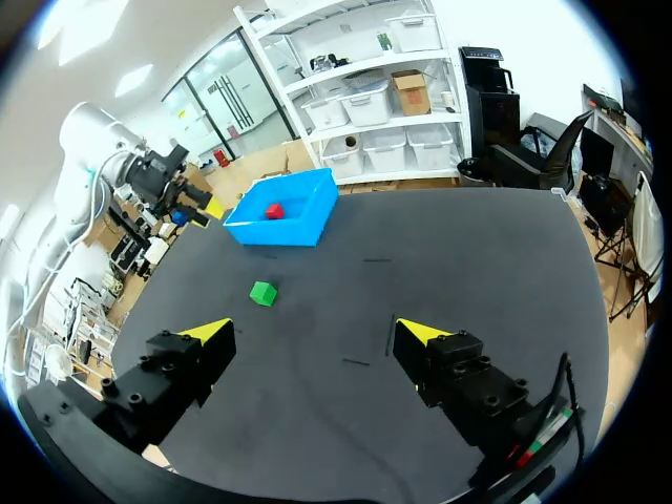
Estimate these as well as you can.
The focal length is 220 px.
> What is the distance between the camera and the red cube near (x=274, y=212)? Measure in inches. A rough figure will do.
It's about 20 in away.
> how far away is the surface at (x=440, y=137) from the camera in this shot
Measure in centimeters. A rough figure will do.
The camera is 124 cm from the surface at (x=440, y=137).
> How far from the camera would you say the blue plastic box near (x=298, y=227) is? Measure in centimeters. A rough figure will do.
I'd say 38 cm.
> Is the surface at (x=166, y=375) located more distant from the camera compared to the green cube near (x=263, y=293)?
No
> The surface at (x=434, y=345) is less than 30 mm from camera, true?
No
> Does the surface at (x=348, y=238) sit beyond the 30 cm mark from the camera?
Yes
